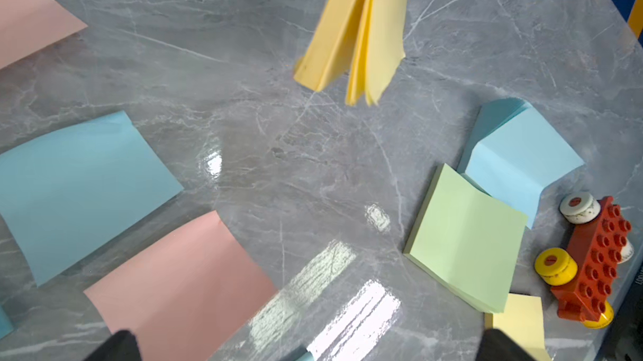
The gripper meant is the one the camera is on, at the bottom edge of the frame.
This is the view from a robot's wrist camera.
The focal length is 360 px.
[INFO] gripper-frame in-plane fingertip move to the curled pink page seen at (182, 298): left 6.9 centimeters; down 6.8 centimeters
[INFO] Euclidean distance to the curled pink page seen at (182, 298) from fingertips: 12.3 centimeters
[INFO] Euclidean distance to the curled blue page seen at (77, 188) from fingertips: 16.0 centimeters
